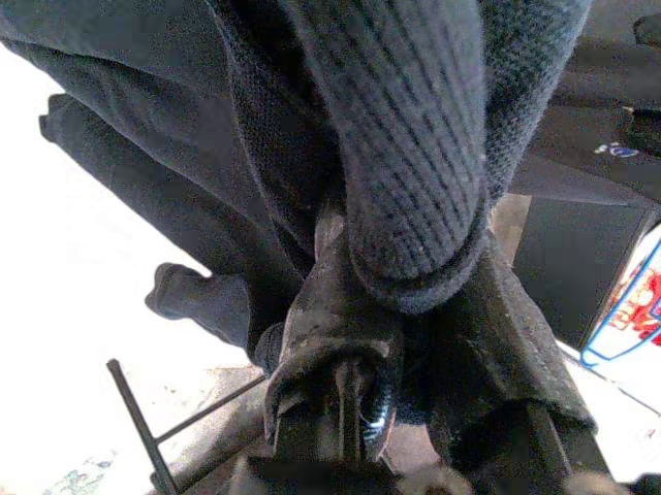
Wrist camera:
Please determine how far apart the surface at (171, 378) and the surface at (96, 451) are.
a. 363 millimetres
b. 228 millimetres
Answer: b. 228 millimetres
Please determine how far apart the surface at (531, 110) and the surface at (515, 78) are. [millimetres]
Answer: 6 millimetres
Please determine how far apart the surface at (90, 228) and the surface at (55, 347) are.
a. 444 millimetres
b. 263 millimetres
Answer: b. 263 millimetres
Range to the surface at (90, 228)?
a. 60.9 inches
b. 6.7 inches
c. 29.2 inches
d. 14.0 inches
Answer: c. 29.2 inches
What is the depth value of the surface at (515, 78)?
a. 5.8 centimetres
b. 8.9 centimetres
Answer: a. 5.8 centimetres
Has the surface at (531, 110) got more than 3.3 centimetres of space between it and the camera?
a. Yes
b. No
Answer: a. Yes
